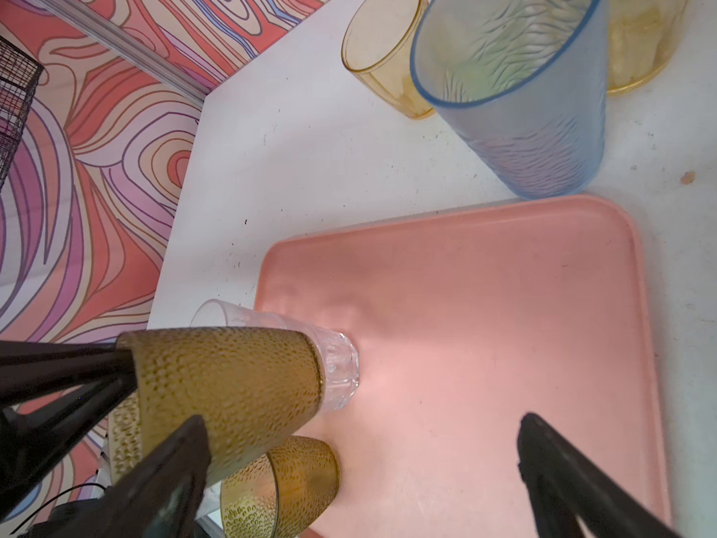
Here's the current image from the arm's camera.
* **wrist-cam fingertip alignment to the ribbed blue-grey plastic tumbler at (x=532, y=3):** Right by 88 millimeters, up by 119 millimeters
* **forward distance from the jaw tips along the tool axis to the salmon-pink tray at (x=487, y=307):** 143 millimeters
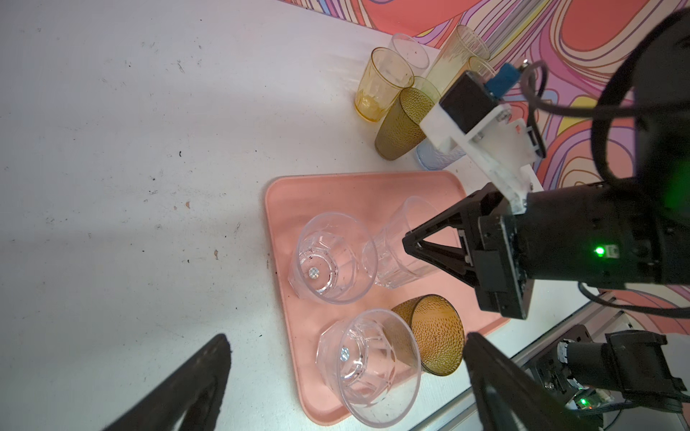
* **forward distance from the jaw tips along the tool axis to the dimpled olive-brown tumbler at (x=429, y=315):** 122 millimeters
